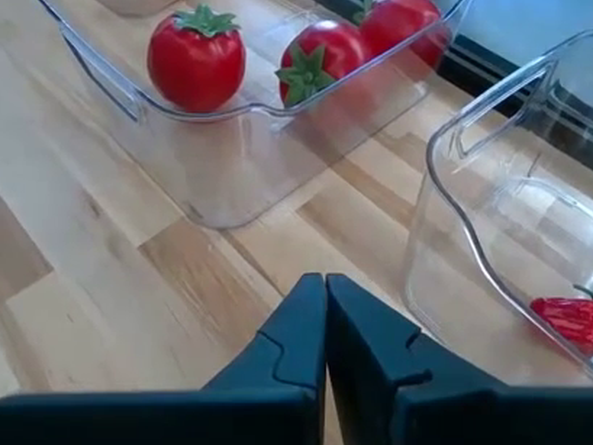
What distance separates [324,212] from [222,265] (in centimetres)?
7.5

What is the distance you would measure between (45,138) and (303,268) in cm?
20.9

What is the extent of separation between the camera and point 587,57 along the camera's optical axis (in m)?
0.40

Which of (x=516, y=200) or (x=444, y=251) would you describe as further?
(x=516, y=200)

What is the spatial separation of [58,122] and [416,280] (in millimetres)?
275

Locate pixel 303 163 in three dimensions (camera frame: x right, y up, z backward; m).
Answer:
(0.004, 0.037, -0.293)

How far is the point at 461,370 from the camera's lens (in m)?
0.06

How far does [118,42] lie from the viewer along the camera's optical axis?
0.40 metres

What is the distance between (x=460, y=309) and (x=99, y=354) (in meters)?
0.20

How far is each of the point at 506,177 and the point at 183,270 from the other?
0.23 meters

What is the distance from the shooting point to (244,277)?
279 millimetres

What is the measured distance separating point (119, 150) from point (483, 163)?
0.851ft

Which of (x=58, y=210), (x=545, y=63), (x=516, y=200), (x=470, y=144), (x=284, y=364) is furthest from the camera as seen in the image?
(x=470, y=144)

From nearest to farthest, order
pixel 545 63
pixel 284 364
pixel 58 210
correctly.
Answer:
pixel 284 364 → pixel 545 63 → pixel 58 210

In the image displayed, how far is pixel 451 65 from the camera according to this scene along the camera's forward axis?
0.38m

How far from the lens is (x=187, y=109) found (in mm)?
325

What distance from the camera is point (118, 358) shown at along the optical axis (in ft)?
0.81

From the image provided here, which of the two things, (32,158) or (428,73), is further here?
(428,73)

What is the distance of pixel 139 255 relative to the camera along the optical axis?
28.2 cm

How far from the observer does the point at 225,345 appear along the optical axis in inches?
10.05

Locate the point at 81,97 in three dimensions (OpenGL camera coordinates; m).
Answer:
(-0.165, 0.096, -0.355)

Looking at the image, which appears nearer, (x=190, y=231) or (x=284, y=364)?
(x=284, y=364)

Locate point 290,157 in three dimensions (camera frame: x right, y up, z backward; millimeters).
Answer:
(-4, 38, -276)
